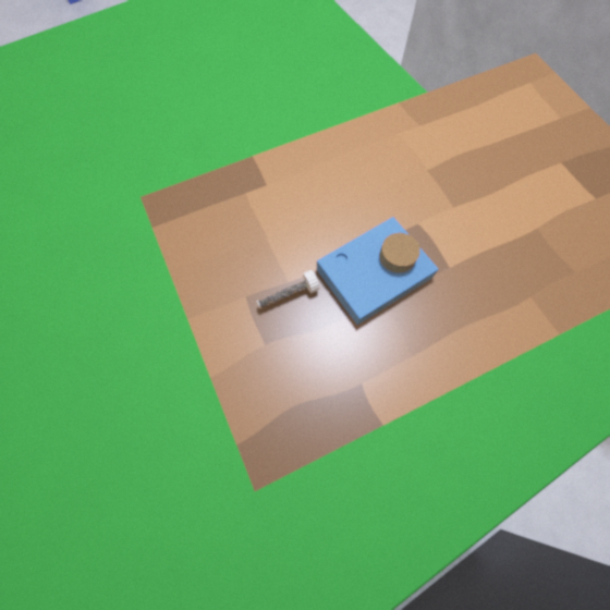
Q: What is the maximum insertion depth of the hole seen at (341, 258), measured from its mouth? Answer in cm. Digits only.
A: 0.3
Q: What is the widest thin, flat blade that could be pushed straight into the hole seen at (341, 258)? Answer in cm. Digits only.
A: 1.1
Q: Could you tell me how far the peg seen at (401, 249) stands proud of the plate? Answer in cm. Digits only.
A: 1.4
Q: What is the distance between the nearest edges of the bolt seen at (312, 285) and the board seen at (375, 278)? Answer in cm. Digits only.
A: 0.9
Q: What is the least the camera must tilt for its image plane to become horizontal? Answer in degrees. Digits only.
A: 22
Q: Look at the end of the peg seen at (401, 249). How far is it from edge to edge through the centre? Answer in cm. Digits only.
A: 3.4
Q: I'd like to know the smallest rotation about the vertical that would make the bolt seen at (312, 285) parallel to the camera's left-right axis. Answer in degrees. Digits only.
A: 26
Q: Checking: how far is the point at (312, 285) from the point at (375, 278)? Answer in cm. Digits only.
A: 5.7
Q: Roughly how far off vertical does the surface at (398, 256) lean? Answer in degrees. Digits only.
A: 90
